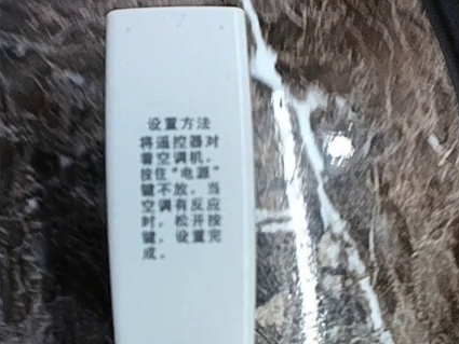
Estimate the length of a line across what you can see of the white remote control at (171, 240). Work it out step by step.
Physical size ~ 2.7 cm
Edge pixels: (109, 242), (253, 239)
Size in pixels = sqrt((253 - 109)**2 + (242 - 239)**2) = 144 px
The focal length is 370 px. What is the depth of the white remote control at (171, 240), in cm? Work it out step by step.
Distance = focal length * physical size / size in pixels = 370 * 2.7 / 144 = 6.9 cm
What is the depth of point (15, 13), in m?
0.149
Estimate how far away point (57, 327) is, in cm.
13.4
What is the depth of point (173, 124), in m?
0.068
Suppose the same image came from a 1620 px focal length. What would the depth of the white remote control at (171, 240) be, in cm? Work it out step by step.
Distance = focal length * physical size / size in pixels = 1620 * 2.7 / 144 = 30.4 cm
